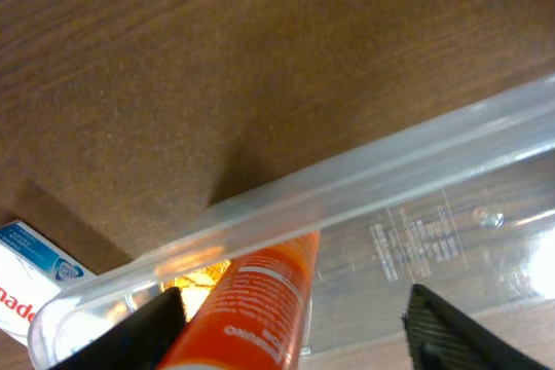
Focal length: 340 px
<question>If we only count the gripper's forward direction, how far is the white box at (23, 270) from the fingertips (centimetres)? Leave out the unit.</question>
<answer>7.0</answer>
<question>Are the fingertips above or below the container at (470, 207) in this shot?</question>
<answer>below</answer>
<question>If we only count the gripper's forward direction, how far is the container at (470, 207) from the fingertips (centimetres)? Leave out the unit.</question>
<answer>7.8</answer>
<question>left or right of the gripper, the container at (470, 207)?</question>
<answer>right</answer>
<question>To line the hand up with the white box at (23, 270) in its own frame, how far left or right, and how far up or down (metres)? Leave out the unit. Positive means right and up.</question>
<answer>(-0.150, -0.049)</answer>
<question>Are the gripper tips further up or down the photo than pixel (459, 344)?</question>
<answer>up</answer>
